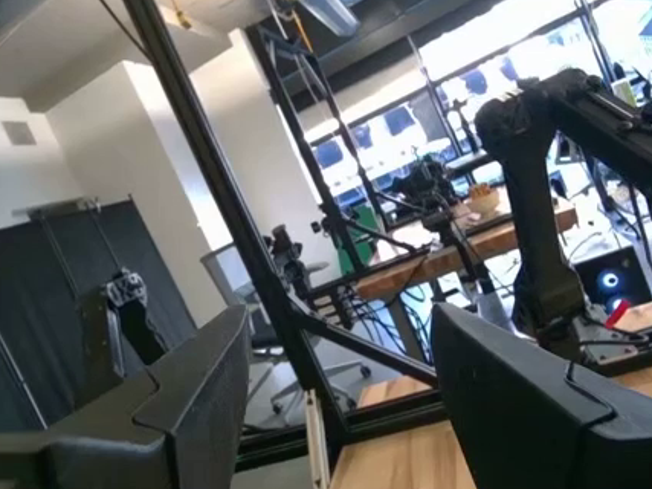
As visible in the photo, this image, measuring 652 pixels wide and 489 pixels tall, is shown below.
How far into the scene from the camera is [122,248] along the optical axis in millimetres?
3385

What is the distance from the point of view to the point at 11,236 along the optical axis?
2.631 meters

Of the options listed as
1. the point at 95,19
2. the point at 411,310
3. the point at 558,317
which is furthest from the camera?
the point at 95,19

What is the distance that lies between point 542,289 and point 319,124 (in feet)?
9.736

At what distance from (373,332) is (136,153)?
262.9cm

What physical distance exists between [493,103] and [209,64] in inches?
149.10

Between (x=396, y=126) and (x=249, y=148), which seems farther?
(x=396, y=126)

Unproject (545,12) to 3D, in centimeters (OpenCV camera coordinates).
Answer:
(191.8, -202.2, 439.3)

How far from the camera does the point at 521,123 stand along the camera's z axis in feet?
1.728

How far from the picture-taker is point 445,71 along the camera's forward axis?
15.225 ft

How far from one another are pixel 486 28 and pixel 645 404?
506.5 centimetres

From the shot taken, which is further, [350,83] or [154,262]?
[350,83]

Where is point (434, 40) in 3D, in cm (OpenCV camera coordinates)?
(100.2, -189.2, 464.2)

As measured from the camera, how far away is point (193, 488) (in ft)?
0.211

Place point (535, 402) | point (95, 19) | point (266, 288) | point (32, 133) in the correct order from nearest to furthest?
point (535, 402) → point (266, 288) → point (95, 19) → point (32, 133)

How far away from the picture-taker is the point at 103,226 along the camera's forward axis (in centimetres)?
330.5

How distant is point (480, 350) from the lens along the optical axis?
0.088 m

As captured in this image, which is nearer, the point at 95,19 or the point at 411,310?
the point at 411,310

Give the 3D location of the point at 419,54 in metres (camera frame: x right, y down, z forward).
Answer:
(0.859, -1.763, 4.636)

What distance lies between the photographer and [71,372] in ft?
8.626

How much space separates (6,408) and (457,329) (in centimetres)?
268.0

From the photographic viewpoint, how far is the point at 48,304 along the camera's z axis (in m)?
2.664

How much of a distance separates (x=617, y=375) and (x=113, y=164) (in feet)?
12.626
